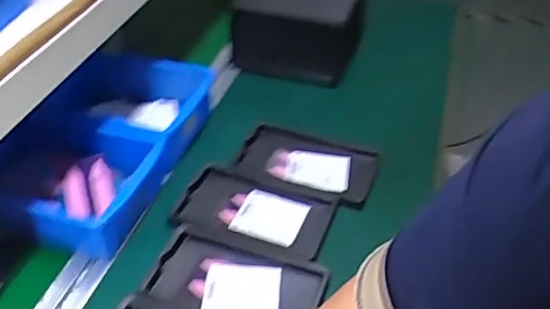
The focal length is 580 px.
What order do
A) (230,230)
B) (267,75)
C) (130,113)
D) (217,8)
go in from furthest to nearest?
(217,8), (267,75), (130,113), (230,230)

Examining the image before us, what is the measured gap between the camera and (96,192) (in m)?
0.62

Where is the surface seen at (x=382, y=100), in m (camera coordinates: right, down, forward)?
(0.205, -0.102, 1.105)

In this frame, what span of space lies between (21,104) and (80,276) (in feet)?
1.01

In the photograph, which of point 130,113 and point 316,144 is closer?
point 316,144

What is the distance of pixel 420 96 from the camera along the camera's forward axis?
1.14 metres

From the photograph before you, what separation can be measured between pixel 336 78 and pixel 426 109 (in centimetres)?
41.5

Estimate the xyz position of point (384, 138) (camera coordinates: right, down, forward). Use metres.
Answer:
(0.223, -0.032, 1.182)

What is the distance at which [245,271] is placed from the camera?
0.56 metres

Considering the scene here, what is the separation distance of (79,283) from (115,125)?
17.4cm

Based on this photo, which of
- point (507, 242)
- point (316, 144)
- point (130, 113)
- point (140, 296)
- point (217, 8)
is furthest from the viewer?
point (217, 8)

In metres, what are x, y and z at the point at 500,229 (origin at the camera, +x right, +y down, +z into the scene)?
(0.106, 0.035, 0.272)

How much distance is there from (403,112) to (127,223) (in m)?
0.71

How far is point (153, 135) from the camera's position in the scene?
2.047 ft

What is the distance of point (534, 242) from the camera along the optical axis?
268 millimetres

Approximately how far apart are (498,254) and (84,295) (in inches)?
15.91

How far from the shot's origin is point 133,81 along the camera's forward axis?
0.73 metres

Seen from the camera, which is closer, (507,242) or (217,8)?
(507,242)

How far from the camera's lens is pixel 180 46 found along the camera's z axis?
113.2 centimetres

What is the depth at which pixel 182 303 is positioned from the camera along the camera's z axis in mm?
522

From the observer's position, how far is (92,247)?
568mm

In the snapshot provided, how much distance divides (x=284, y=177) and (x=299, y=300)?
17.2 centimetres
